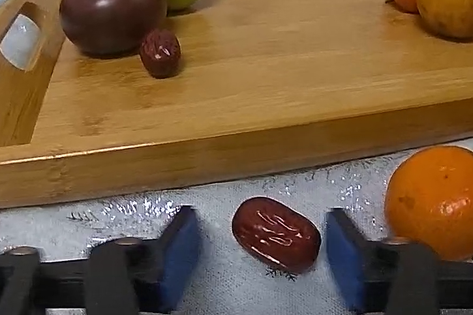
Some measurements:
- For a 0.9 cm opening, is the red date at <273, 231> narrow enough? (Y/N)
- N
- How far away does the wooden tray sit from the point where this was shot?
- about 26 cm
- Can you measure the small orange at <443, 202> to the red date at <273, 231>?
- about 6 cm
